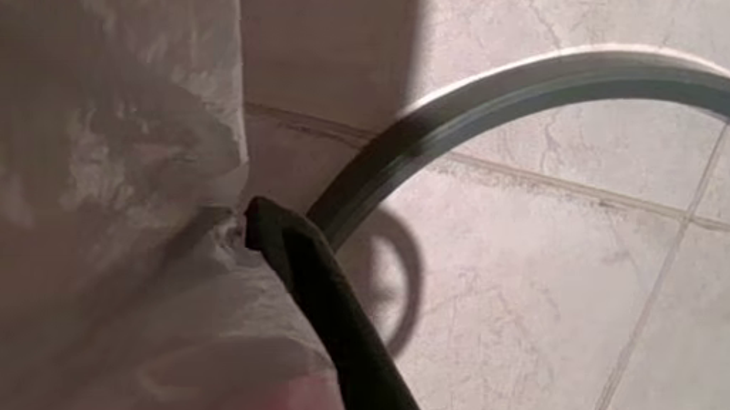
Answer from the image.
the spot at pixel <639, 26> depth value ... 341 mm
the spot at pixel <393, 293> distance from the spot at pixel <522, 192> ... 58 mm
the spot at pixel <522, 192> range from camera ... 348 mm
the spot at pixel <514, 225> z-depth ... 351 mm
